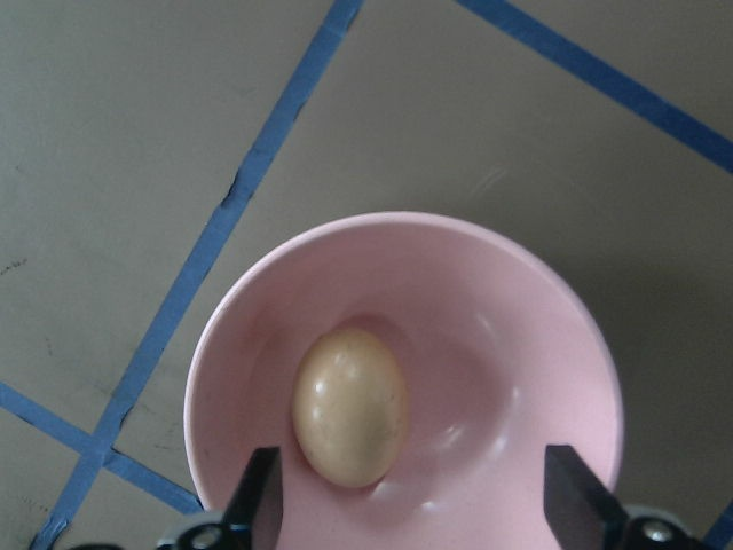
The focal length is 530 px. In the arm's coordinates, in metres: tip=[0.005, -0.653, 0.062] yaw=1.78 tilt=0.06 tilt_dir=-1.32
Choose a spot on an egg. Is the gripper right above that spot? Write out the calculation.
Egg: at (349, 390)
Spot straight below the gripper: (409, 427)
Gap right in the picture ≈ -0.020 m
Gap up in the picture ≈ 0.016 m
Picture right, in the arm's axes = (cos(yaw), sin(yaw)) = (cos(1.78), sin(1.78)) = (-0.208, 0.978)
Picture up, in the arm's axes = (-sin(yaw), cos(yaw)) = (-0.978, -0.208)
Move = gap right * picture right + gap up * picture up = -0.020 * (-0.208, 0.978) + 0.016 * (-0.978, -0.208) = (-0.011, -0.023) m
Goal = tip + move = (0.005, -0.653) + (-0.011, -0.023) = (-0.006, -0.676) m
Distance to move = sqrt((-0.011)^2 + (-0.023)^2) = 0.025 m
Lined up (within 0.02 m)? 0.025 >= 0.02, so no
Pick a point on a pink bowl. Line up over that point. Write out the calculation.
Pink bowl: at (510, 372)
Spot straight below the gripper: (409, 427)
Gap right in the picture ≈ 0.038 m
Gap up in the picture ≈ 0.017 m
Picture right, in the arm's axes = (cos(yaw), sin(yaw)) = (cos(1.78), sin(1.78)) = (-0.208, 0.978)
Picture up, in the arm's axes = (-sin(yaw), cos(yaw)) = (-0.978, -0.208)
Move = gap right * picture right + gap up * picture up = 0.038 * (-0.208, 0.978) + 0.017 * (-0.978, -0.208) = (-0.025, 0.034) m
Goal = tip + move = (0.005, -0.653) + (-0.025, 0.034) = (-0.020, -0.619) m
Distance to move = sqrt((-0.025)^2 + 0.034^2) = 0.042 m
Lined up before moving (within 0.02 m)? 0.042 >= 0.02, so no
